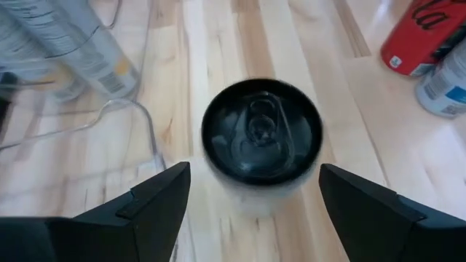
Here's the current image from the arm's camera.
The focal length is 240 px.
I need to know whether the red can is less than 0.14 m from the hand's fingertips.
No.
